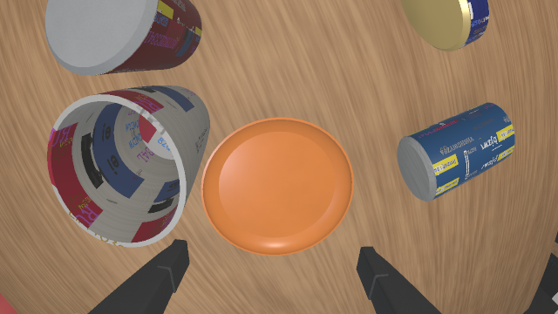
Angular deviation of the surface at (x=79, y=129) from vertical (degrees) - 1°
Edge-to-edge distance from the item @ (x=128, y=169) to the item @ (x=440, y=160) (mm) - 170 mm
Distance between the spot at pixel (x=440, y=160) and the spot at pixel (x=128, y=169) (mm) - 251 mm
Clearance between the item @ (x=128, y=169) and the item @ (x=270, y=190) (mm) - 8 mm
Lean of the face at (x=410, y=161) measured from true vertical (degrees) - 0°
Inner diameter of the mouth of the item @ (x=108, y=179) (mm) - 74 mm
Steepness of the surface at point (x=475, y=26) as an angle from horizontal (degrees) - 35°
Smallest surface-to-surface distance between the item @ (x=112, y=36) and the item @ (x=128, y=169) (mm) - 9 mm
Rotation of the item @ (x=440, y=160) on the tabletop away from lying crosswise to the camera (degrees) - 20°
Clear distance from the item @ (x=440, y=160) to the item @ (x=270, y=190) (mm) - 53 mm
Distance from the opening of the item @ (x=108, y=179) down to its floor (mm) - 117 mm
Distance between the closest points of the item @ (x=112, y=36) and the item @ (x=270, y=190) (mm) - 72 mm
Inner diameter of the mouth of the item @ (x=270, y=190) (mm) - 139 mm
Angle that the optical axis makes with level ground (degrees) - 70°
